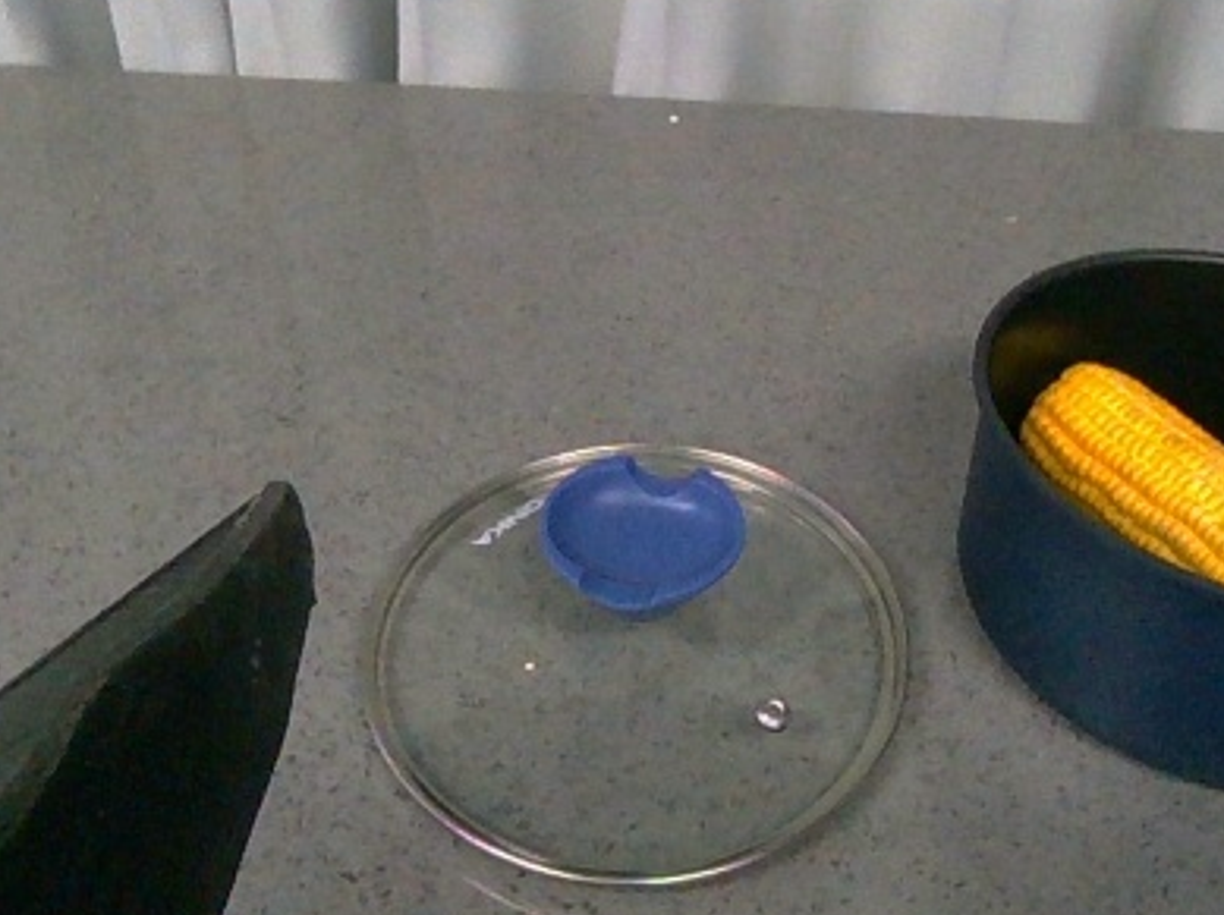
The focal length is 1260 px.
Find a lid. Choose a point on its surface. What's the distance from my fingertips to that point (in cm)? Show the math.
Where the fingertips would meet: pixel (797, 537), depth ≈ 10.2 cm
Lid: pixel (634, 665), depth ≈ 38.9 cm
Ahead = object depth - fingertip depth = 38.9 - 10.2 = 28.7 cm
Right of the fingertips ≈ -2.5 cm
Down from the fingertips ≈ 10.0 cm
Distance = sqrt(ahead^2 + right^2 + down^2) = sqrt(28.7^2 + (-2.5)^2 + 10.0^2) = 30.5 cm
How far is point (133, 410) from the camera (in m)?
0.494
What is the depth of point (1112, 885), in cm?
33.2
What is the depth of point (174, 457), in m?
0.470
